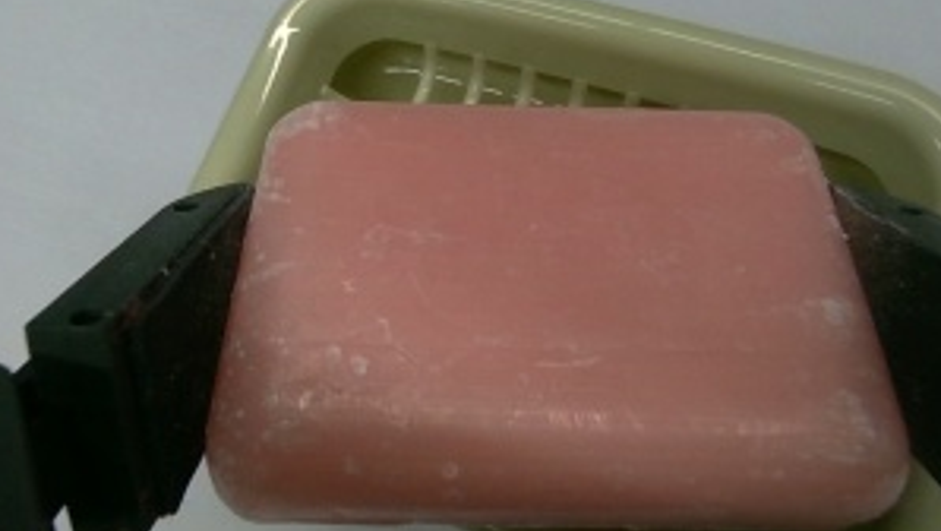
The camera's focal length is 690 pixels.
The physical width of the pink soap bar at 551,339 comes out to 4.8 cm.
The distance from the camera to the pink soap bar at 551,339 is 7.1 cm.
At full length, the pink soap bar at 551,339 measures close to 7.0 cm.
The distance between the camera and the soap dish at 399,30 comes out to 13.1 cm.
